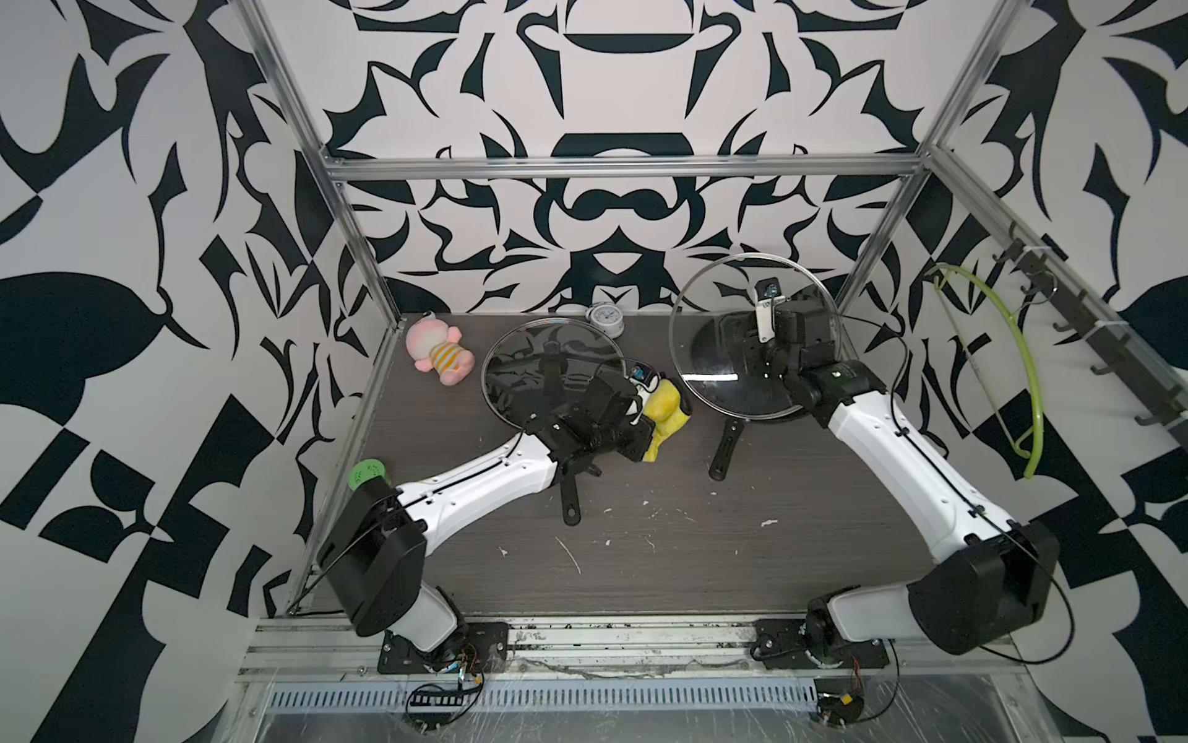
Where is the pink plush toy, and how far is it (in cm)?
(435, 345), 108.0 cm
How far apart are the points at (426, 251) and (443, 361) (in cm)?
27.5
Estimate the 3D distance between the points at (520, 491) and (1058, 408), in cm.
78.4
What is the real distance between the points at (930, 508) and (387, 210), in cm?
108.8
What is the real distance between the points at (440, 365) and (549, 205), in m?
0.43
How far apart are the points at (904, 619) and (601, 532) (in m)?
0.49
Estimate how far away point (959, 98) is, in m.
0.84
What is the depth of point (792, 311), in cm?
60.5
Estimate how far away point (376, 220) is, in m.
1.05
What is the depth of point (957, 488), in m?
0.46
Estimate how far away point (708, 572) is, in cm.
83.6
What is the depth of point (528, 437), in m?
0.58
